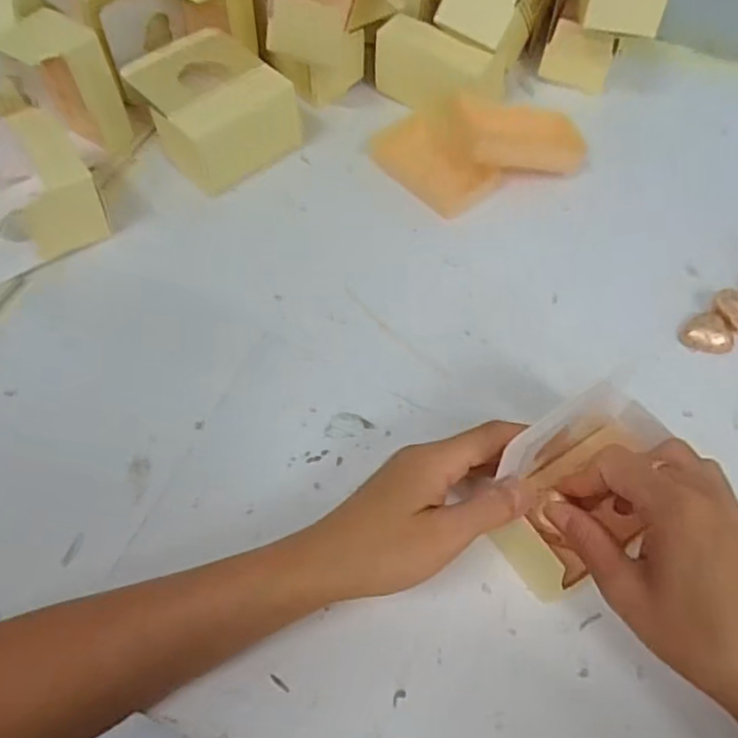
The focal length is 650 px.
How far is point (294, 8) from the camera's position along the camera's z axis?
19.81 inches

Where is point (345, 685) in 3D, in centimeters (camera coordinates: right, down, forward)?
(-1.2, 16.7, 34.0)

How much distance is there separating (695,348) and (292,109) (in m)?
0.36

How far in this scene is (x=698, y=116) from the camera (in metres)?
0.58

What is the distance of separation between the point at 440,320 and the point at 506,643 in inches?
8.60

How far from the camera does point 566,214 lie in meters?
0.52

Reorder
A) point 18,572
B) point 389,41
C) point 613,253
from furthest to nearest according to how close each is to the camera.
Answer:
point 389,41, point 613,253, point 18,572

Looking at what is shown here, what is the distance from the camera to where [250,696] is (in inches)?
13.23

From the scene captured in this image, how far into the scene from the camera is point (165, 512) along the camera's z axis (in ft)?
1.27

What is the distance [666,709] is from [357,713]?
15.8 centimetres

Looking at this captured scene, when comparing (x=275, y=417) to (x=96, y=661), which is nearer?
(x=96, y=661)

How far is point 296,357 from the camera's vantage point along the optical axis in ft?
1.47

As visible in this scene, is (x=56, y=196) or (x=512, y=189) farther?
(x=512, y=189)

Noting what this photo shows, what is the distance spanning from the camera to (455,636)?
350 mm

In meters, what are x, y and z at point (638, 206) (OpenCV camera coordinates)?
(0.219, -0.133, 0.525)

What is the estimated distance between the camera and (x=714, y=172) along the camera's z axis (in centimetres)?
54.4

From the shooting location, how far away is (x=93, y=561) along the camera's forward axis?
0.38 m

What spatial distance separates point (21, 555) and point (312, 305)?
0.24 meters

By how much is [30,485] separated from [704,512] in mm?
370

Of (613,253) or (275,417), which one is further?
(613,253)

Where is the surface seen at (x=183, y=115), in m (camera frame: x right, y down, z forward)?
(-0.137, -0.187, 0.476)

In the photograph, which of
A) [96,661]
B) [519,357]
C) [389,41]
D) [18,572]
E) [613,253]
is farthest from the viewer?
[389,41]

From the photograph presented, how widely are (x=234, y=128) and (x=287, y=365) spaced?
0.20 meters
